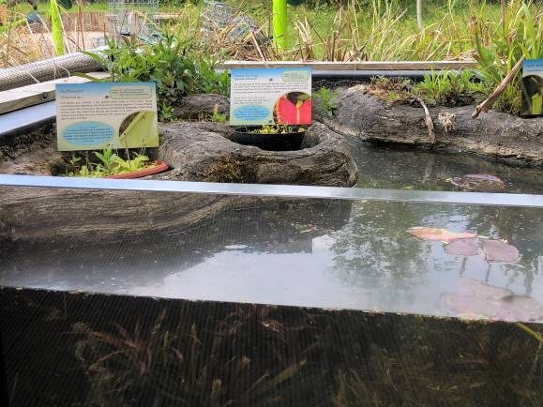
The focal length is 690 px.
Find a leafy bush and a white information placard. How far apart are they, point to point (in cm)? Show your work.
Leafy bush: at (164, 67), depth ~ 198.8 cm
White information placard: at (107, 115), depth ~ 145.3 cm
Difference in the image plane ~ 16.9 cm
Depth difference = 198.8 - 145.3 = 53.5 cm
Straight-line distance = sqrt(difference in the image plane**2 + depth difference**2) = sqrt(16.9**2 + 53.5**2) = 56.1 cm
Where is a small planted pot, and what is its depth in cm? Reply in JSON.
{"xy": [270, 139], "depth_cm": 173.2}
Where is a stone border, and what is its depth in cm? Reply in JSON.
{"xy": [252, 160], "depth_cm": 147.3}
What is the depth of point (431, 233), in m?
0.97
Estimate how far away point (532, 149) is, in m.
1.90
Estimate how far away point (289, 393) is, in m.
0.95
